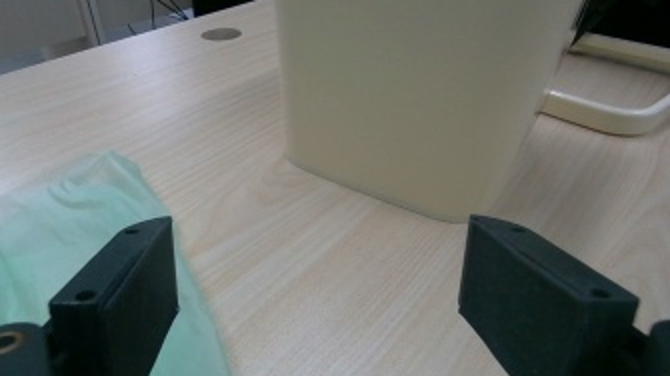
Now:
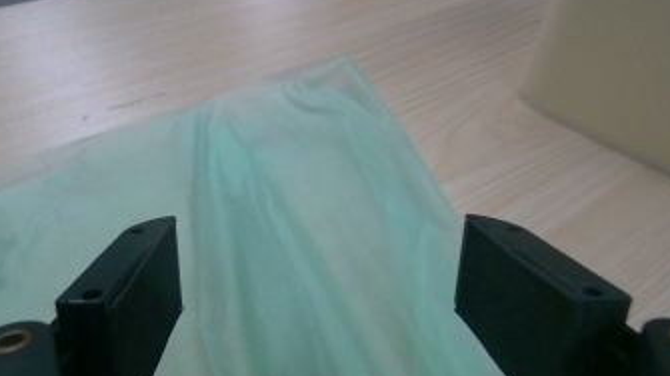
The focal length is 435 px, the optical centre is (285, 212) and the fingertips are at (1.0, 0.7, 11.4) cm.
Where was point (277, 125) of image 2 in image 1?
[41, 226]
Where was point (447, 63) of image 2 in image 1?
[226, 136]
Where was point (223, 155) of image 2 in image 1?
out of view
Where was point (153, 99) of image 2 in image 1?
out of view
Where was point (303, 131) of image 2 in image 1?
[65, 228]
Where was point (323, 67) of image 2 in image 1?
[86, 162]
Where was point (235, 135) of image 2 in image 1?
out of view
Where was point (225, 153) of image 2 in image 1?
out of view
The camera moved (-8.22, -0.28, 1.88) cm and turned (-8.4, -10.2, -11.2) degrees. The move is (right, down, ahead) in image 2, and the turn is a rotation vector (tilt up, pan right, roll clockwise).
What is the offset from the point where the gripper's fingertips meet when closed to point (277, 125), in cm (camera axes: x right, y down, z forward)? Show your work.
In image 1: (41, 226)
Lens distortion: small
Without the rotation = (41, 226) rotated by (8.4, 10.2, 11.2) degrees = (139, 126)
Disparity in x = 139 - 277 = -138 px
Pixels from centre = 139 - 285 = -146 px
Depth = (focal length × move right - pixels from centre × move ahead) / disparity = (435 × (-8.22) - (-146) × 1.88) / (-138) = (-3575.7 - (-274.48)) / (-138) = -3301.22 / (-138) = 23.9 cm
Right of the camera = (x - centre x) × depth / focal length = (277 - 285) × 23.9 / 435 = -0.4 cm
Down from the camera = (y - centre y) × depth / focal length = (125 - 212) × 23.9 / 435 = -4.8 cm
Offset = (right, down, depth) - fingertips = (-0.4, -4.8, 23.9) - (1.0, 0.7, 11.4) = (-1.4, -5.5, 12.5) cm
Would closing now pinch that exact spot? no
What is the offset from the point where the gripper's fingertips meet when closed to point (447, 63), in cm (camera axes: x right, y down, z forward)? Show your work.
In image 1: (226, 136)
Lens distortion: small
Without the rotation = (226, 136) rotated by (8.4, 10.2, 11.2) degrees = (325, 66)
Disparity in x = 325 - 447 = -122 px
Pixels from centre = 325 - 285 = 40 px
Depth = (focal length × move right - pixels from centre × move ahead) / disparity = (435 × (-8.22) - 40 × 1.88) / (-122) = (-3575.7 - 75.2) / (-122) = -3650.9 / (-122) = 29.9 cm
Right of the camera = (x - centre x) × depth / focal length = (447 - 285) × 29.9 / 435 = 11.1 cm
Down from the camera = (y - centre y) × depth / focal length = (63 - 212) × 29.9 / 435 = -10.2 cm
Offset = (right, down, depth) - fingertips = (11.1, -10.2, 29.9) - (1.0, 0.7, 11.4) = (10.1, -10.9, 18.5) cm
Would closing now pinch that exact spot? no
